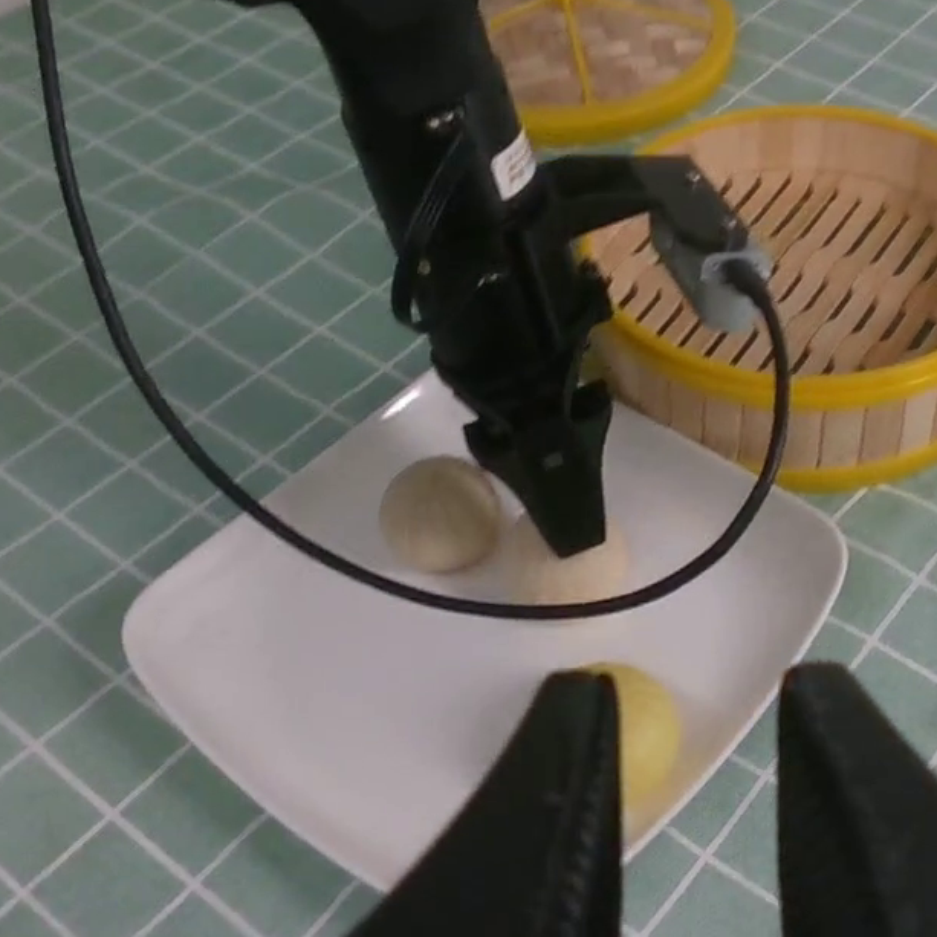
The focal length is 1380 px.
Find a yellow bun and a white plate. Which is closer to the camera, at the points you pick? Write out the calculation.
Yellow bun: pixel (647, 732), depth ≈ 50.8 cm
White plate: pixel (318, 662), depth ≈ 58.4 cm
Depths: 50.8 < 58.4
Answer: yellow bun
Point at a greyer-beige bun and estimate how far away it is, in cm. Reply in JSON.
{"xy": [440, 511], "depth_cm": 59.0}
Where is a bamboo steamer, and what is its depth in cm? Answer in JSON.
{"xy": [852, 427], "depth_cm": 61.9}
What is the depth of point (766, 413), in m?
0.613
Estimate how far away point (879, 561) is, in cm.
61.7
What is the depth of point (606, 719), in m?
0.105
